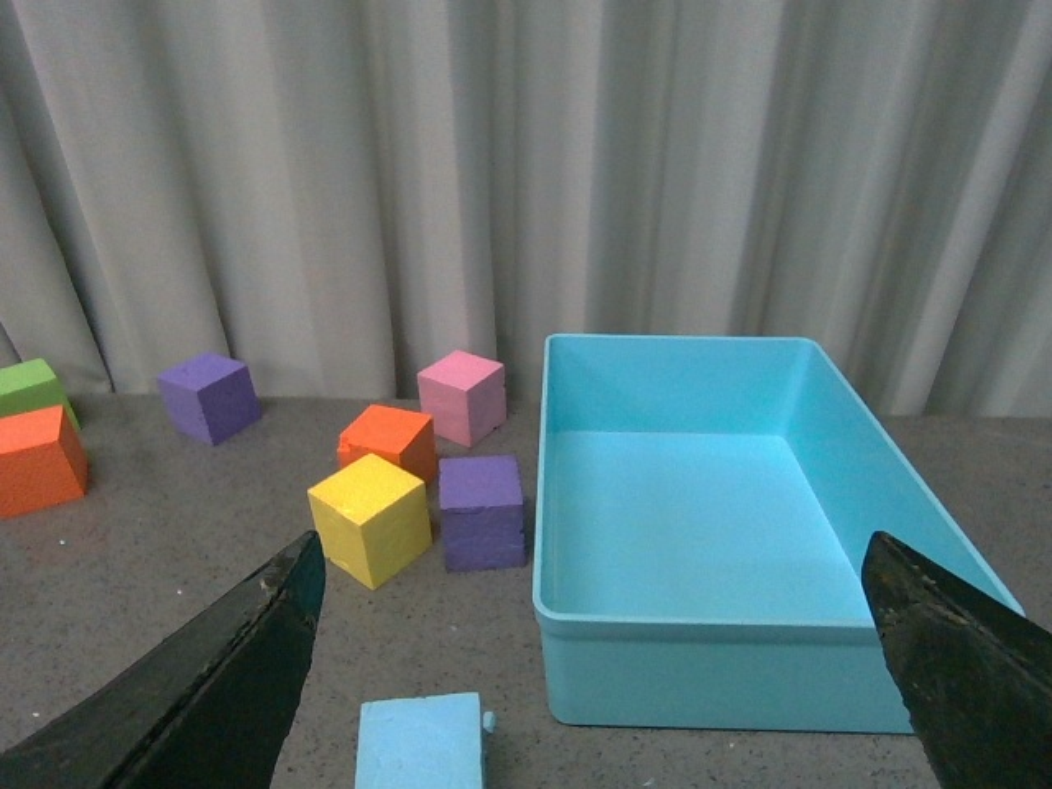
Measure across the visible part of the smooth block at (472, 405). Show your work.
Actual size: about 8.4 cm
Endpoints: (444, 357), (489, 432)
Size in the image = sqrt((489 - 444)^2 + (432 - 357)^2) = 87 px
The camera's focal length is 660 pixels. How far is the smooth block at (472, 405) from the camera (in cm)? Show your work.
Depth = focal length * actual size / size in the image = 660 * 8.4 / 87 = 63.7 cm
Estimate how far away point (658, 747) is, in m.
0.360
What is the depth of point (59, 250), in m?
0.638
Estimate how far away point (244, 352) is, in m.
0.693
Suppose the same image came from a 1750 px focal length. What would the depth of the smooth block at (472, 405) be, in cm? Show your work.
Depth = focal length * actual size / size in the image = 1750 * 8.4 / 87 = 169.0 cm
